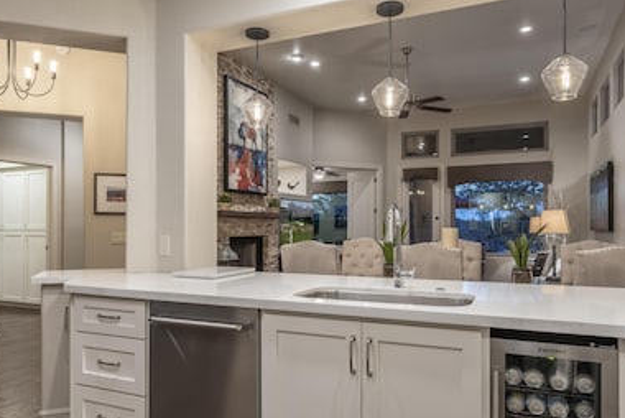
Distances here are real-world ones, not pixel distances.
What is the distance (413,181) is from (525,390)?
21.9 feet

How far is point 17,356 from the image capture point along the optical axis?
13.7ft

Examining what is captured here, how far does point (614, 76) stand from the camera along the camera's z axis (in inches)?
188

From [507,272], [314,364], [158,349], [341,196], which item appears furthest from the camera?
[341,196]

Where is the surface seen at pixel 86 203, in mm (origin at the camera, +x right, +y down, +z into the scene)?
(-2517, -58, 5116)

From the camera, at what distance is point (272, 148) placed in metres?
5.99

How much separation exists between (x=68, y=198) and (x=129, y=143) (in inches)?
169

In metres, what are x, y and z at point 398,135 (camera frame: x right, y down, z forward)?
(1.54, -1.30, 8.12)

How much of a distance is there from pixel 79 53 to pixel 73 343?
342cm

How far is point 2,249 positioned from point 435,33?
671 cm

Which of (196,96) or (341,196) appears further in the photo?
(341,196)

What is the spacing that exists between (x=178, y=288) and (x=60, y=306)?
97cm

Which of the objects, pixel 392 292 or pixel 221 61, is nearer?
pixel 392 292

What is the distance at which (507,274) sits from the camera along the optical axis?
7412mm

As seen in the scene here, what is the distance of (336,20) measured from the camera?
8.72 feet

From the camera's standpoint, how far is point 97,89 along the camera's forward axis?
476 cm

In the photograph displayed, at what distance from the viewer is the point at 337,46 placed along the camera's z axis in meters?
4.97

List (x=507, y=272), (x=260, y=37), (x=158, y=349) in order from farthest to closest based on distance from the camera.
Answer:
(x=507, y=272), (x=260, y=37), (x=158, y=349)

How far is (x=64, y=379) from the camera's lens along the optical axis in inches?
105

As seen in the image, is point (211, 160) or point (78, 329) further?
point (211, 160)

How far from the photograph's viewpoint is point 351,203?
8.33m

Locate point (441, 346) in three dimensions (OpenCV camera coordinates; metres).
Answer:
(0.44, 0.47, 1.53)

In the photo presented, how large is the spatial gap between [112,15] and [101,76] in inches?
81.2
